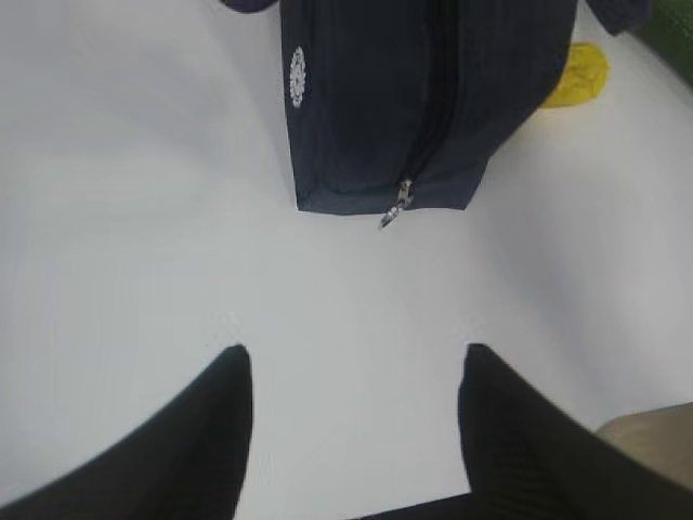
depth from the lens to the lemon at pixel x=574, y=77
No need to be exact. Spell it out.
Forty centimetres

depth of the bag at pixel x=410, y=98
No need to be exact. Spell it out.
Twenty-seven centimetres

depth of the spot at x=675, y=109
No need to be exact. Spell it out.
Forty-two centimetres

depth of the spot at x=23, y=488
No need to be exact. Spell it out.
Thirty-four centimetres

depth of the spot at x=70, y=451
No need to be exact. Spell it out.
Thirty-five centimetres

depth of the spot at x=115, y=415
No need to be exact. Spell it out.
Thirty-five centimetres

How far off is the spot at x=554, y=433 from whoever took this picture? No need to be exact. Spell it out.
Eight centimetres

